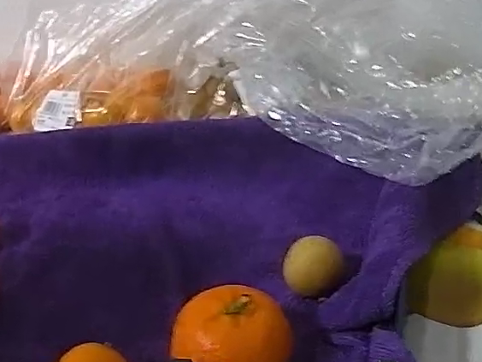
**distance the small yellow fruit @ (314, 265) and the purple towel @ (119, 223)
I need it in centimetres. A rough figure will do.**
Going straight from the small yellow fruit @ (314, 265) to the purple towel @ (119, 223) covers 13 centimetres.

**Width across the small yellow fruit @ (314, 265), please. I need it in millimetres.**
The real width of the small yellow fruit @ (314, 265) is roughly 25 millimetres.

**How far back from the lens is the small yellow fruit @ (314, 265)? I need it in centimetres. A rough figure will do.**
Measured from the camera, the small yellow fruit @ (314, 265) is 21 centimetres away.

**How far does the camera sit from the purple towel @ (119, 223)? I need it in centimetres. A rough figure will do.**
Along the camera's viewing axis, the purple towel @ (119, 223) is 28 centimetres out.

